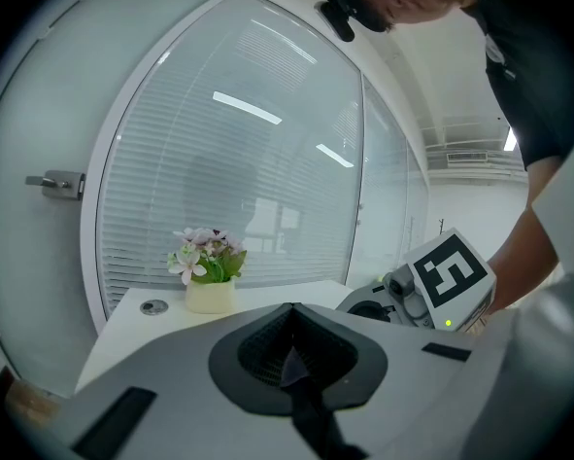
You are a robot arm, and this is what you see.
the spot at (423, 225) vs the spot at (156, 231) nearer: the spot at (156, 231)
estimated 3D distance, the spot at (292, 168) to the spot at (412, 268): 20.2 in
the spot at (412, 268) z-depth: 4.5 in
